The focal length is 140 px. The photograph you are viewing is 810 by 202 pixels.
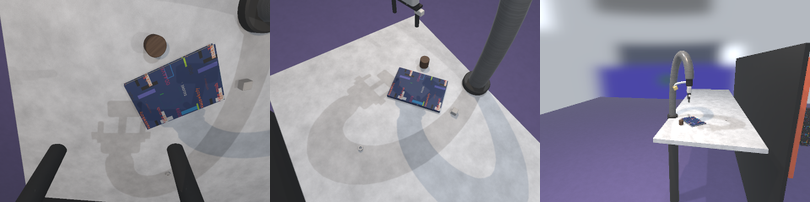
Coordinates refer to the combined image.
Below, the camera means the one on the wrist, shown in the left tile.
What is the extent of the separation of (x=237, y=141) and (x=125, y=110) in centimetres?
30.8

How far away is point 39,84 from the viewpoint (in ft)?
0.909

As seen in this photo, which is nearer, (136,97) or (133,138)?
(136,97)

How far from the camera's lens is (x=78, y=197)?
0.458 meters

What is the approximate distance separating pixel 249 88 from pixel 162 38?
210mm

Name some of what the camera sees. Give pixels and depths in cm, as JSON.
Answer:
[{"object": "block", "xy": [245, 84], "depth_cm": 28.2}, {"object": "book", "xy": [178, 87], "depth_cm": 28.6}, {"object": "nut", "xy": [168, 174], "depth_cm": 41.6}, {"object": "cylinder", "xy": [154, 45], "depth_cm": 22.3}]

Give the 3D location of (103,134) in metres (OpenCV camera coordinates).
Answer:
(-0.074, 0.078, 0.343)

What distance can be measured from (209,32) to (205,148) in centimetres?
28.6

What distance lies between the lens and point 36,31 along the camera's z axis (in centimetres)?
23.5

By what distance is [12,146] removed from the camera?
1.450 metres

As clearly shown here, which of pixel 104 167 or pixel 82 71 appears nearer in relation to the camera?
pixel 82 71

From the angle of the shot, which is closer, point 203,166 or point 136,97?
point 136,97

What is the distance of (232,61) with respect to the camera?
0.277 m

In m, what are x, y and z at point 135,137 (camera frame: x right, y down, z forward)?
(0.001, 0.089, 0.353)

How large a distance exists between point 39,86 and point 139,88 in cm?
19.4

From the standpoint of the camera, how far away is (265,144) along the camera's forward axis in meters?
0.391

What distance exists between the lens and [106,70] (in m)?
0.271

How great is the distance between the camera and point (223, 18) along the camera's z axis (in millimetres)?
242
